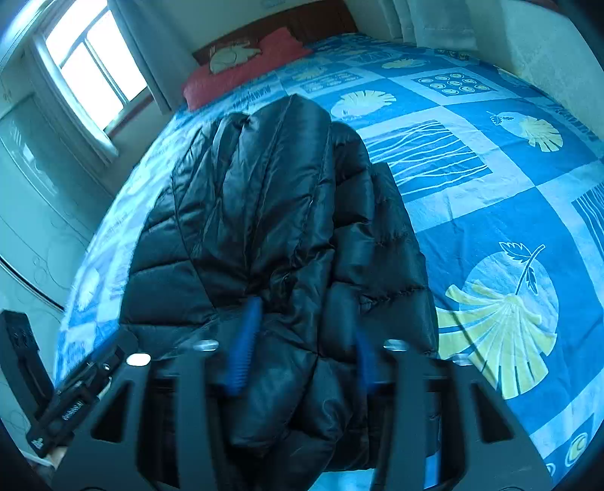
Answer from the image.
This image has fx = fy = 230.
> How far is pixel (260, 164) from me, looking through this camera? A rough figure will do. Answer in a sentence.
Pixel (260, 164) has a depth from the camera of 13 cm.
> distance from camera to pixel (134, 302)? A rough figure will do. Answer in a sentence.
From the look of it, pixel (134, 302) is 15 cm from the camera.
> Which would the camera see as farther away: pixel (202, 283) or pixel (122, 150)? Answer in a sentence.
Measured from the camera, the farther of pixel (202, 283) and pixel (122, 150) is pixel (122, 150).
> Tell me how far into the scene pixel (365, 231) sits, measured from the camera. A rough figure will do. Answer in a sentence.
The camera depth at pixel (365, 231) is 14 cm.
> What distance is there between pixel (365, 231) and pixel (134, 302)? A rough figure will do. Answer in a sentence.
The segment joining pixel (365, 231) and pixel (134, 302) has a length of 19 cm.
